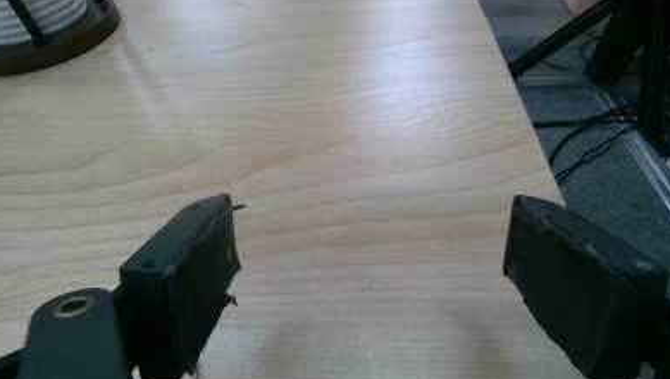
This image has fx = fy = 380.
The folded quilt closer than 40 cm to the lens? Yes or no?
Folded quilt not visible.
Give the pixel coordinates of the filament spool.
(28, 11)
